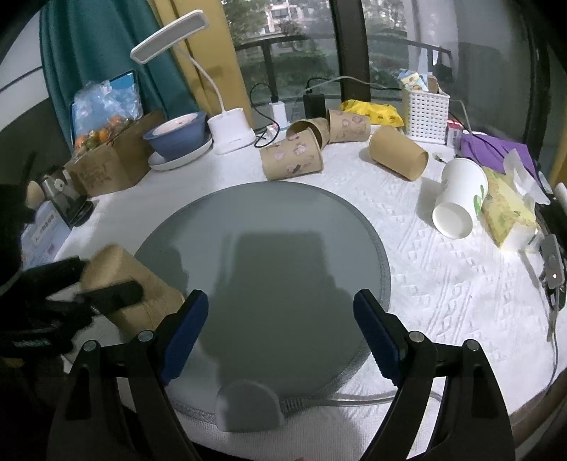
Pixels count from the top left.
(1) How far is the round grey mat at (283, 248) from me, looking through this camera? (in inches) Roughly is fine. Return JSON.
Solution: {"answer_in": 9}
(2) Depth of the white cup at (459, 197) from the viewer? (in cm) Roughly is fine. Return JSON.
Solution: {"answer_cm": 17}
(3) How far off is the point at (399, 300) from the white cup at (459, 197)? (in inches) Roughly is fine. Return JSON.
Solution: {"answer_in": 5}
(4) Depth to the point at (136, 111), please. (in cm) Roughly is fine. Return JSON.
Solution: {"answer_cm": 42}
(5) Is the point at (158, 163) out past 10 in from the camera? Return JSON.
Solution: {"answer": true}
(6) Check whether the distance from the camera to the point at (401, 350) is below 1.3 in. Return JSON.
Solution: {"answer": false}
